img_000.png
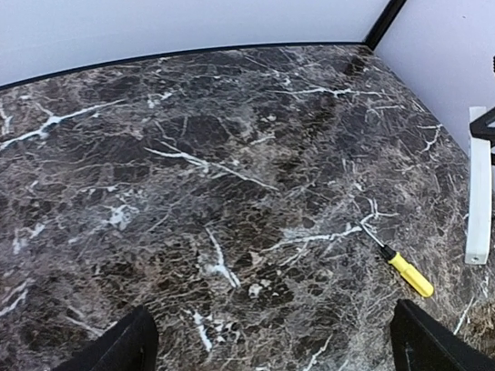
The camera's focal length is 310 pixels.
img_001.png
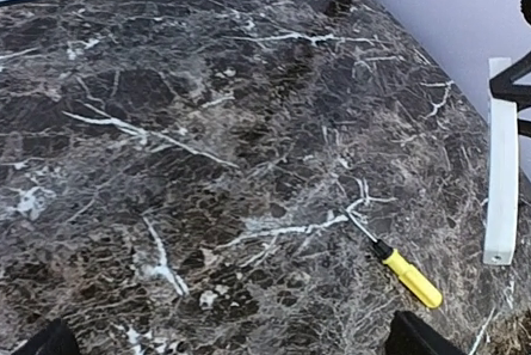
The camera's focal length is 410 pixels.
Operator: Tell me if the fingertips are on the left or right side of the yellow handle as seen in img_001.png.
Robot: left
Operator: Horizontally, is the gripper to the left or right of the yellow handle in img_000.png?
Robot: left
